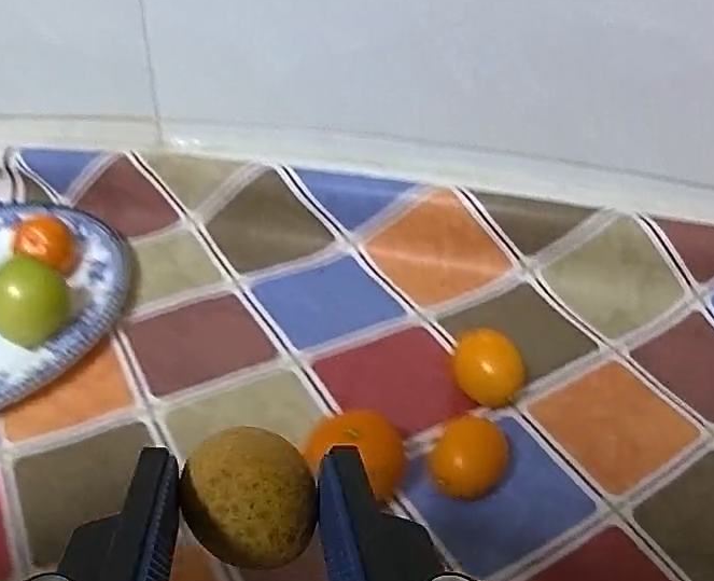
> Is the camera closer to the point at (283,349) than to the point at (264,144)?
Yep.
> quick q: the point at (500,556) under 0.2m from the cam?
Nope.
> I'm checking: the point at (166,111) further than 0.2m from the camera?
Yep.
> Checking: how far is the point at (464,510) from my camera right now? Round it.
About 0.26m.
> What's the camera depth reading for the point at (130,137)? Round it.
About 0.45m.
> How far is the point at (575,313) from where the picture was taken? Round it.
About 0.37m.
